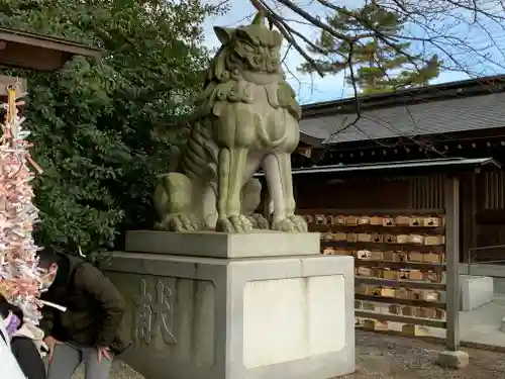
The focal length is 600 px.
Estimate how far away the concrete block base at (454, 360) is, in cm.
650.8
